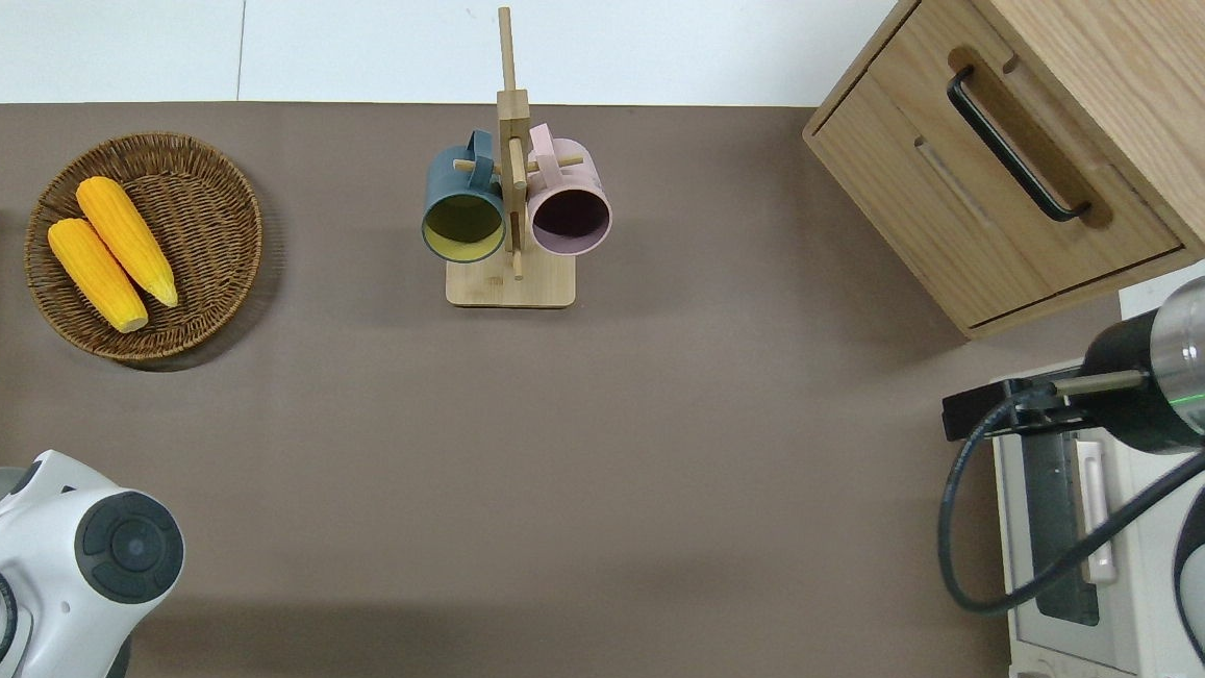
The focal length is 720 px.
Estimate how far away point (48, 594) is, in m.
0.418
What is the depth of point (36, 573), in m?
0.422
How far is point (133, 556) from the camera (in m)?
0.435
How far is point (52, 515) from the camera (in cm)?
43.5
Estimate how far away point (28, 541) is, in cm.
43.1
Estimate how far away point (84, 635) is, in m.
0.415
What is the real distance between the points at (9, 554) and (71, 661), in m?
0.081
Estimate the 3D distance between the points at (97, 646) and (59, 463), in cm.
19.4
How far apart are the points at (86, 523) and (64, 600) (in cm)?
4.4
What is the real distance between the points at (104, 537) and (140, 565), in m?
0.027
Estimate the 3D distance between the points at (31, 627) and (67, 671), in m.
0.035
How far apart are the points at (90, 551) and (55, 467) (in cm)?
17.6
